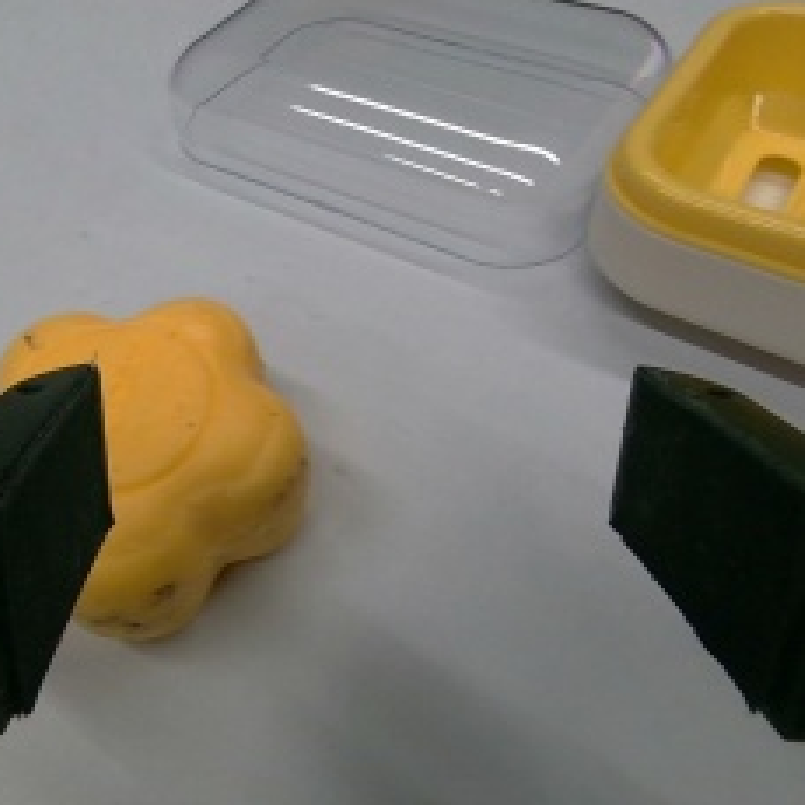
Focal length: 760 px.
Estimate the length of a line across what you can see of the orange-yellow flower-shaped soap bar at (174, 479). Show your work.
Actual span ~ 5.3 cm
Edge pixels: (120, 319), (212, 590)
Span in pixels = sqrt((212 - 120)**2 + (590 - 319)**2) = 286 px
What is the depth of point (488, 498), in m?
0.153
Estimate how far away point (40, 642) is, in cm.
7.4
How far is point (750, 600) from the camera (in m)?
0.074
